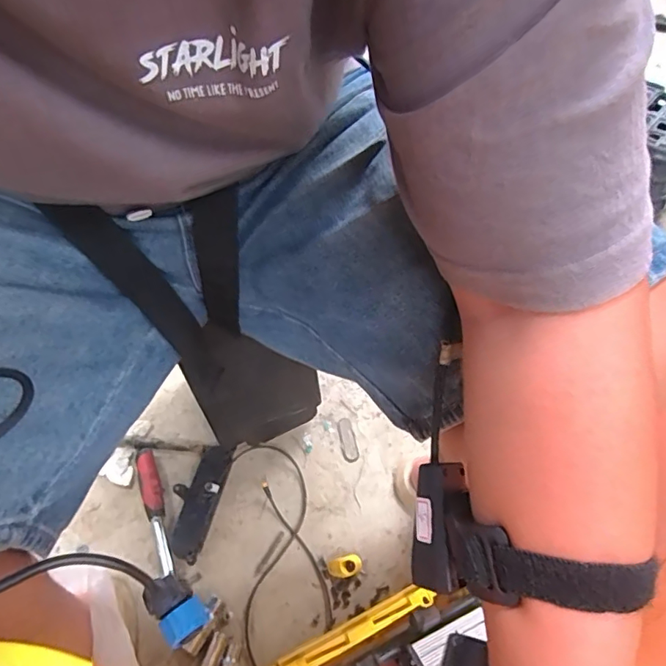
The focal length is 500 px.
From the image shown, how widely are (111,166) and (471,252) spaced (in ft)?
0.619

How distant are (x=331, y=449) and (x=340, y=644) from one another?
29.4 cm

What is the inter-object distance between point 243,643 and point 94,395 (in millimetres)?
430

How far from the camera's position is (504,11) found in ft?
0.543

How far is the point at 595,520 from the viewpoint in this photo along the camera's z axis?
0.678 feet

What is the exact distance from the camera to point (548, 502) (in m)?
0.212

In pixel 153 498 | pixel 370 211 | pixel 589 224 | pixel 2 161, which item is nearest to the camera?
pixel 589 224

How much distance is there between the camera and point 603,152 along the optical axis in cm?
18.5

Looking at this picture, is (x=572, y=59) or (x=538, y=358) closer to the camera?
(x=572, y=59)

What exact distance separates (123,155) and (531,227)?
0.205 meters

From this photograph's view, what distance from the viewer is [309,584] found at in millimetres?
666

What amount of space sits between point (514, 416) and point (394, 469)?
1.820 feet

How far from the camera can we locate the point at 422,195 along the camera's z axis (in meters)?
0.228

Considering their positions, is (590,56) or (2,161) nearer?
(590,56)

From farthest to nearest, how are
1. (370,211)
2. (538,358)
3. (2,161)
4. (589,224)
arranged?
(370,211) → (2,161) → (538,358) → (589,224)

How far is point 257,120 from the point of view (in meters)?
0.263

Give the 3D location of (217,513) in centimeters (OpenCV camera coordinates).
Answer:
(-16.3, 25.5, 70.9)

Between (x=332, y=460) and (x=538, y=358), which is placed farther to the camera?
(x=332, y=460)

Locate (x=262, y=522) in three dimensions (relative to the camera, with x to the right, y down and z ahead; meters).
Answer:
(-0.100, 0.268, 0.710)

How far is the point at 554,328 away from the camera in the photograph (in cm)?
21.3

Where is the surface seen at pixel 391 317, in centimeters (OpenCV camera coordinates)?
(4.1, -1.1, 35.7)

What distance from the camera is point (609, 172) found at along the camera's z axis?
0.620 ft

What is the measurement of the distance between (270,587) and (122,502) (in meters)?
0.246
